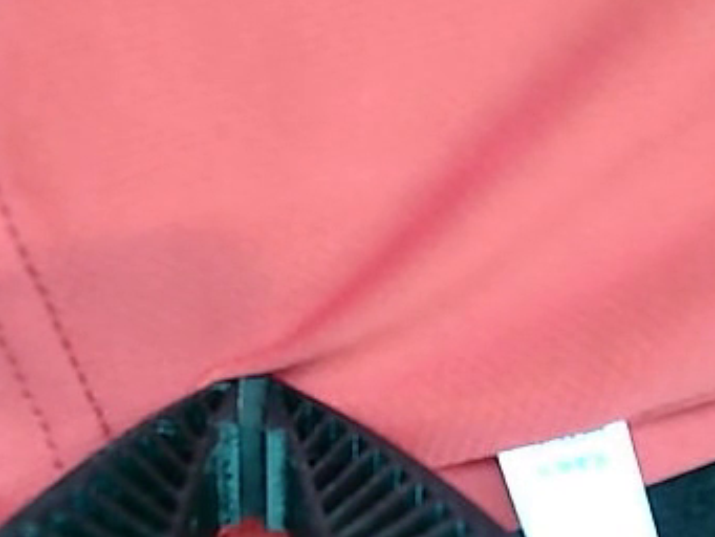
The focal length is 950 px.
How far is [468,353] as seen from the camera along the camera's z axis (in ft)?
0.442

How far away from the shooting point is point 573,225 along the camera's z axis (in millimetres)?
135

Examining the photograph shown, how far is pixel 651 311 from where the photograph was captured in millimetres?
139

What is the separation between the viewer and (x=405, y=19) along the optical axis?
125mm

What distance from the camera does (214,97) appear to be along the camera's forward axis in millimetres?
122

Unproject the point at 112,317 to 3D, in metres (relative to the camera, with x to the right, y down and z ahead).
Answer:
(-0.032, 0.006, 0.123)

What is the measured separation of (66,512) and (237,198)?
0.151 ft

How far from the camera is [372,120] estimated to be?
126 mm

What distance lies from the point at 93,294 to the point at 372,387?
3.9 cm

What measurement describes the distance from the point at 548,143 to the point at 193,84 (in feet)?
0.161

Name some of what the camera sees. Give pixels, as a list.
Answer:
- small white tag [586, 496]

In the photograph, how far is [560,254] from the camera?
0.445 ft

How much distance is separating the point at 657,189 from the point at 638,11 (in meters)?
0.025

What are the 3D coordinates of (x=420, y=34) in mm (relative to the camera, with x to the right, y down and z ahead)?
(8, -31, 126)

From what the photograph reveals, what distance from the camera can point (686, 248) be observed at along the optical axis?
13.8 centimetres
